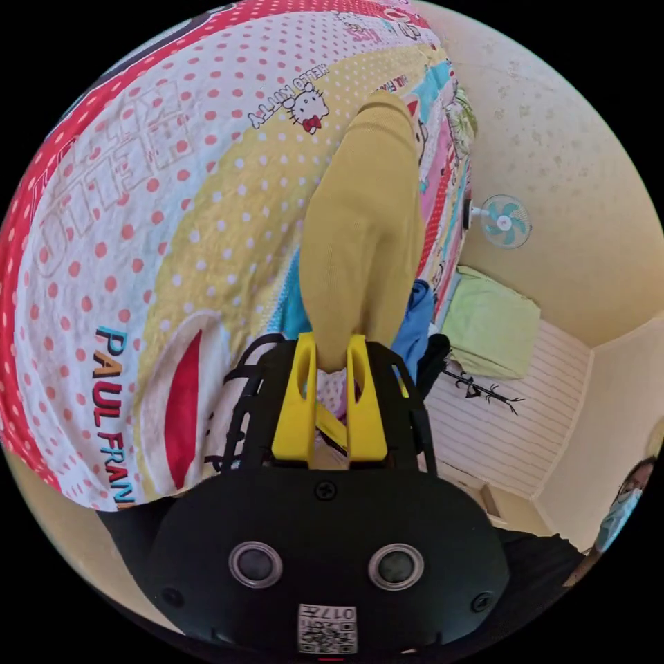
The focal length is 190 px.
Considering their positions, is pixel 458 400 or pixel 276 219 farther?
pixel 458 400

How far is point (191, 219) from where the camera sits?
95 mm

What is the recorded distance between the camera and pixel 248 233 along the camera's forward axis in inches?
5.35

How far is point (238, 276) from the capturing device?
0.479ft

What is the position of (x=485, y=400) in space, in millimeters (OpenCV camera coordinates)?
(1903, 774, 1967)

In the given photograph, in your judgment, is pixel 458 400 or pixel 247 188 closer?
pixel 247 188

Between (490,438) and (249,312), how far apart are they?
295.5 centimetres

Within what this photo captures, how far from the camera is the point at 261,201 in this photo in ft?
0.429

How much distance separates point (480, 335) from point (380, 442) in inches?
94.96

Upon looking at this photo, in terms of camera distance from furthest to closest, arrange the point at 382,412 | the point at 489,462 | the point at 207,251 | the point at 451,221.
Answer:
1. the point at 489,462
2. the point at 451,221
3. the point at 207,251
4. the point at 382,412

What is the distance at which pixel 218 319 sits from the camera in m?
0.146

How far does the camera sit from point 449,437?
6.863 ft

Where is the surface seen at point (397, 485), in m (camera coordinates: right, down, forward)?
(0.019, 0.044, 0.047)

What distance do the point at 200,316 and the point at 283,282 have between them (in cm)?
9.0

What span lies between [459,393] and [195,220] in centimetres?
278.0

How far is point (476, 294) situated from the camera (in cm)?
188.5

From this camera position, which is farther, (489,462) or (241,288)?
(489,462)

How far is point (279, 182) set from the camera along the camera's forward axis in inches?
5.25

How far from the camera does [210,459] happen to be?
0.568 ft

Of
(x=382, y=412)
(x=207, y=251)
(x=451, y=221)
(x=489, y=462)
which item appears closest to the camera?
(x=382, y=412)

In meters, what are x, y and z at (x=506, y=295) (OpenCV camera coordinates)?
(2.050, -0.515, 1.757)

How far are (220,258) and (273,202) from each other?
0.068 meters

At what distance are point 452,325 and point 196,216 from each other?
233.4cm
